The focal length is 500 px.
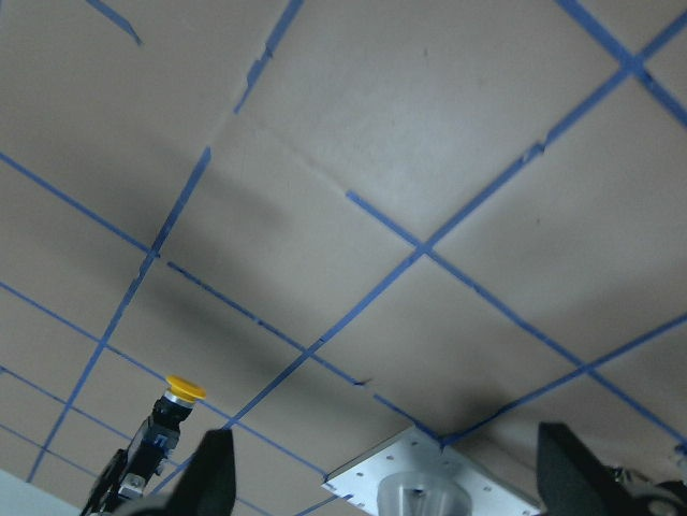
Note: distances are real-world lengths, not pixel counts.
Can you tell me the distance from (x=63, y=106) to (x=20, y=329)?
1.460ft

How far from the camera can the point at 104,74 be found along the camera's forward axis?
0.492 metres

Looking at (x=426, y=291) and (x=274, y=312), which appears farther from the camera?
(x=274, y=312)

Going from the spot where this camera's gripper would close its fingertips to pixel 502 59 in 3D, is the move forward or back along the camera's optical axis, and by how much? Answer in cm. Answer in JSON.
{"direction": "forward", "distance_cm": 24.5}

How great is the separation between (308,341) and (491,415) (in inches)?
10.41

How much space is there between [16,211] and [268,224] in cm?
34.5

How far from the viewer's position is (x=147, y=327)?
2.360ft

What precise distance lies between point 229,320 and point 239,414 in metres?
0.215

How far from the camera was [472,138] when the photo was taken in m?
0.450

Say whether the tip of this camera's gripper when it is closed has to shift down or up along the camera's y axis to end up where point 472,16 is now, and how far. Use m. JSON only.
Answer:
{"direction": "up", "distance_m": 0.247}

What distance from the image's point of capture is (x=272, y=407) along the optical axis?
30.44 inches

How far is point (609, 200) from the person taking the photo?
17.98 inches

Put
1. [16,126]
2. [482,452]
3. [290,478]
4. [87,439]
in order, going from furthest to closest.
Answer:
[87,439], [290,478], [482,452], [16,126]

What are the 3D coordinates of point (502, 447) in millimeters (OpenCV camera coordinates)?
(223, 269, 709)

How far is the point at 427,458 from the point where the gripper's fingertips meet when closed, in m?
0.640

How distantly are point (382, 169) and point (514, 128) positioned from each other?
12.6cm

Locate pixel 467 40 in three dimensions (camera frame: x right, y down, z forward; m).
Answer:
(0.098, -0.176, 0.403)

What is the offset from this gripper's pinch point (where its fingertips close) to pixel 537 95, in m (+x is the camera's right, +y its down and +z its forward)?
(0.148, -0.193, 0.256)

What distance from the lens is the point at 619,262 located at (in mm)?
492

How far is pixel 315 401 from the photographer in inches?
29.08

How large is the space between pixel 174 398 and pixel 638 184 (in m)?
0.496

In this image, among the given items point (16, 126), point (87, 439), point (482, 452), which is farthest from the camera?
point (87, 439)

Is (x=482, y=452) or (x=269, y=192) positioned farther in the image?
(x=482, y=452)

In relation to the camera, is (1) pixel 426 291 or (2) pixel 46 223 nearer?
(1) pixel 426 291

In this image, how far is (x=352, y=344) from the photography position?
646 millimetres

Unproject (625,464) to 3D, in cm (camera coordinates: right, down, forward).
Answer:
(37.8, 27.9, 67.2)

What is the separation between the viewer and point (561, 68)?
15.73 inches
